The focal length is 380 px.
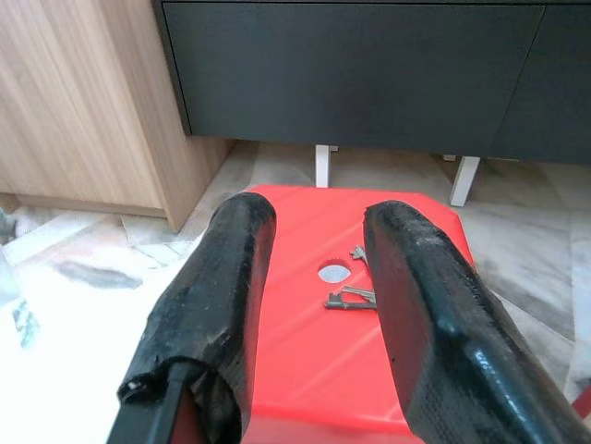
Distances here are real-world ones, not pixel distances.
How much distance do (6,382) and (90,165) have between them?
0.506m

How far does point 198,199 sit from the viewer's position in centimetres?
113.5

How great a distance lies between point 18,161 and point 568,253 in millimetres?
1454

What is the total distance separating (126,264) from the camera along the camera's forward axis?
0.962 meters

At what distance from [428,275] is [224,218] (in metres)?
0.042

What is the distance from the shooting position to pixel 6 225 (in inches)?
43.03

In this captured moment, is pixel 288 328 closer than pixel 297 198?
Yes

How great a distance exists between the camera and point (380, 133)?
2.987 ft

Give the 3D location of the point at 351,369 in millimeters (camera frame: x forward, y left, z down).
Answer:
(275, -41, 113)

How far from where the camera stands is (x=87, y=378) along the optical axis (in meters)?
0.744

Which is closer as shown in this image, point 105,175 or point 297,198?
point 297,198

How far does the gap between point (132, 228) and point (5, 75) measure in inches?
18.01

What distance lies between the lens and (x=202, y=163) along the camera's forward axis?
1137mm

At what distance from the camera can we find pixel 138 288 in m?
0.902

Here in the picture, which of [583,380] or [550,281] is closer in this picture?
[583,380]

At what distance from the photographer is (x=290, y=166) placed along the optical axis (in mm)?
1282

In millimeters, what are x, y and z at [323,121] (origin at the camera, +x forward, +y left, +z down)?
(919, -70, -235)

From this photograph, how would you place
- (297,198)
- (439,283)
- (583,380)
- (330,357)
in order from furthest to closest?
(583,380)
(297,198)
(330,357)
(439,283)

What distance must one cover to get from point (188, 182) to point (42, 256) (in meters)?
0.431

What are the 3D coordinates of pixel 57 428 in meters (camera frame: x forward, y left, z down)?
(0.676, 0.434, 0.387)

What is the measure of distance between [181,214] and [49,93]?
41.4 centimetres

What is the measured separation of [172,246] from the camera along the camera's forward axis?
1.006 m

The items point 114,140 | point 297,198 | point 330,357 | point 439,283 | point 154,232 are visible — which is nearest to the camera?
point 439,283
